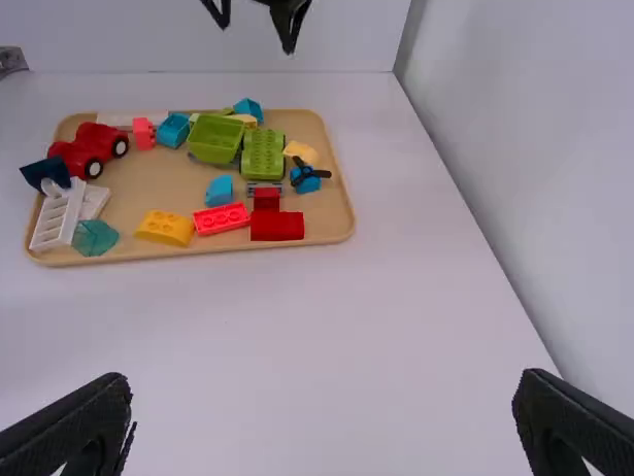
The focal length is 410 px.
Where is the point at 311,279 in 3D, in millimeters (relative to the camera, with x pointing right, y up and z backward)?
(-6, -49, -470)

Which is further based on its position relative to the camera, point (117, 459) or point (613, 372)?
point (613, 372)

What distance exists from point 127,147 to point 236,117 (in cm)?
15.6

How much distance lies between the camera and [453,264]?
0.511 metres

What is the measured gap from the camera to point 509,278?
21.14 inches

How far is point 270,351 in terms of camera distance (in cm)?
41.1

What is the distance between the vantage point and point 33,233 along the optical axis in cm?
46.0

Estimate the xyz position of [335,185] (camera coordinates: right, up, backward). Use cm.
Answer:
(2.6, 7.3, -56.8)

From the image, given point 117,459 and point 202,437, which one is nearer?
point 117,459

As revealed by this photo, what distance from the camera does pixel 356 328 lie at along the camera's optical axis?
1.439ft

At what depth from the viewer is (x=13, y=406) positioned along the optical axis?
35.3cm

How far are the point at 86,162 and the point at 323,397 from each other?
0.399 m

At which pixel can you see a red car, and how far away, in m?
[90,148], 0.518 m

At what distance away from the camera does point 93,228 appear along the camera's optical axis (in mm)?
453

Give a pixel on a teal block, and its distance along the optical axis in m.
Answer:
[93, 238], 0.449 m

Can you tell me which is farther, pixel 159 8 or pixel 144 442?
pixel 159 8

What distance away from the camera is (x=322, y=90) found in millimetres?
720

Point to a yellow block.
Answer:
(165,229)

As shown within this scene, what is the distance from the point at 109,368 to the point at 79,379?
0.026 meters

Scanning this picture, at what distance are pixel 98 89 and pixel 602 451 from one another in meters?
0.754

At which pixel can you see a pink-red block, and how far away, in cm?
(221, 219), 49.3 cm
